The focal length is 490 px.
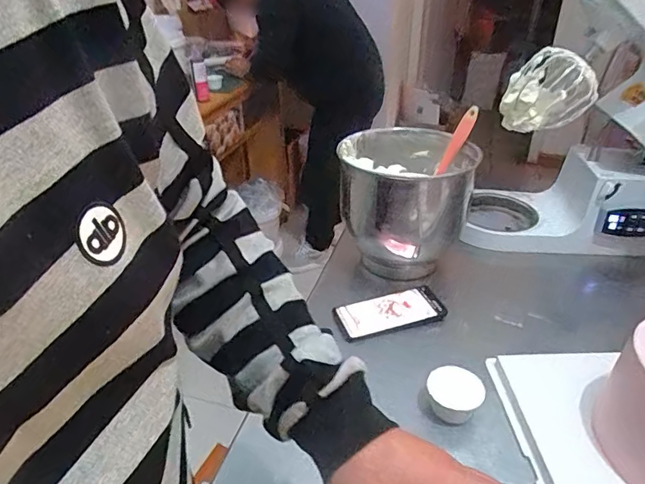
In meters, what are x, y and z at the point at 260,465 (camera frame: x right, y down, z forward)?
(-0.069, 0.251, 0.551)

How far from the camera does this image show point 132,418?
26.1 cm

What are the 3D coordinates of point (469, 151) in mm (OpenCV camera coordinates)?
(247, -152, 822)

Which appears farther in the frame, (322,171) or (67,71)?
(322,171)

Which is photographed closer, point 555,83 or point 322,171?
point 555,83

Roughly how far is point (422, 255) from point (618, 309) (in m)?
0.403

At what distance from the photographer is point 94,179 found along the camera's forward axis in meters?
0.221

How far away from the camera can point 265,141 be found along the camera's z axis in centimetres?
201.9

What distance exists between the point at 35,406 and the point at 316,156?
1741 millimetres

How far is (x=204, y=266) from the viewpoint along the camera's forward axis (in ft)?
1.202

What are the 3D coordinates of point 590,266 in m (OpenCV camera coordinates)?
(0.500, 0.045, 0.913)

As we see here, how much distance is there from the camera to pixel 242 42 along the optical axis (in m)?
1.869

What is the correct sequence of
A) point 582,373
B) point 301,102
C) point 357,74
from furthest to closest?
point 301,102
point 357,74
point 582,373

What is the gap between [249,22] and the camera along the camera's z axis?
64.70 inches

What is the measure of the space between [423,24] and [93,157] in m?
2.401

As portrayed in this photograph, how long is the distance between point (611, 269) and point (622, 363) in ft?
1.431

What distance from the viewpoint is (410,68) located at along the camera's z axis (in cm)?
253.6

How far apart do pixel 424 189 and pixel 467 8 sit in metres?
2.048

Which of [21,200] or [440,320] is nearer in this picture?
[21,200]

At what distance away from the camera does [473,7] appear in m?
2.357

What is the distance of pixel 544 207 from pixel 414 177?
428 mm

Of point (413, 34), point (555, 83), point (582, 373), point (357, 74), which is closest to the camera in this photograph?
point (582, 373)

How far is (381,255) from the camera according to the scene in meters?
0.824
